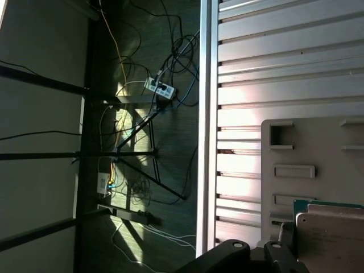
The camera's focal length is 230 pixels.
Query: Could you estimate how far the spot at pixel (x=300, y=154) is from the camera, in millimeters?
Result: 272 millimeters.
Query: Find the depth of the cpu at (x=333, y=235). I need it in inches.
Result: 5.8 inches.
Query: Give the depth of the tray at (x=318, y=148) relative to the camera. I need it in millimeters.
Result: 263 millimeters.
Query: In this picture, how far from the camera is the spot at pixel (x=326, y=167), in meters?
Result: 0.258 meters.
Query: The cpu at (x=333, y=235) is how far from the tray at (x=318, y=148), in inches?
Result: 5.6 inches.
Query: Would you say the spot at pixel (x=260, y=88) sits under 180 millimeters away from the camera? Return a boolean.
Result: False
